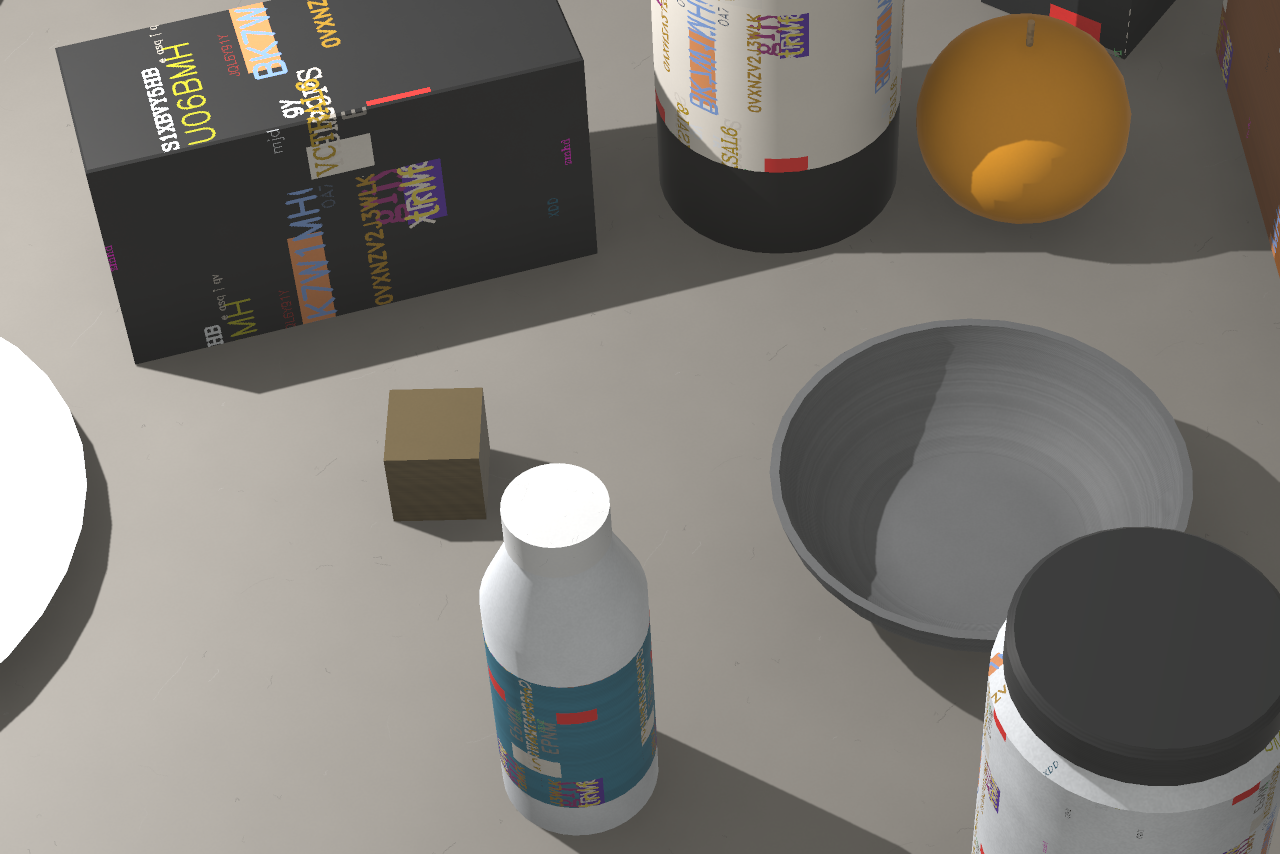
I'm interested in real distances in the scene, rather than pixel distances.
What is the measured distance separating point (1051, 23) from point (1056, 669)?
351mm

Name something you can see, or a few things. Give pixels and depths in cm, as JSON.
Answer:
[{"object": "bowl", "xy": [966, 470], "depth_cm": 91.7}, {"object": "bottle", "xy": [569, 656], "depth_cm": 76.7}]

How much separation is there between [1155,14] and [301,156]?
34.7cm

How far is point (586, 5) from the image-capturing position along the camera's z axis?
1.087 metres

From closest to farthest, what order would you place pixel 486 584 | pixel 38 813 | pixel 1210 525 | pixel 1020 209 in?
1. pixel 486 584
2. pixel 38 813
3. pixel 1210 525
4. pixel 1020 209

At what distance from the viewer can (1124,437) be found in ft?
2.958

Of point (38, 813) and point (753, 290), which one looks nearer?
point (38, 813)

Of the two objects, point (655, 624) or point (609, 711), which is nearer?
point (609, 711)

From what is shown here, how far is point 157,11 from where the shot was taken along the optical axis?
43.12 inches

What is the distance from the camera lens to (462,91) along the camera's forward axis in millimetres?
921

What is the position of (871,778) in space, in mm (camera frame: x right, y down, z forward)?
(71, 107, 843)

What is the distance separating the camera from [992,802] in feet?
2.375

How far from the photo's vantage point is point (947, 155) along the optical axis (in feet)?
3.163

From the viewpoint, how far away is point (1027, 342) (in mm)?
915

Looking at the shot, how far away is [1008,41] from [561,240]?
0.172m

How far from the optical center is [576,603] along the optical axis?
29.92 inches

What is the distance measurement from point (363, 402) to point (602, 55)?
0.638 feet

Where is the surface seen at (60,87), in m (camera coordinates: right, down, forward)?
(-0.224, -0.131, 1.067)
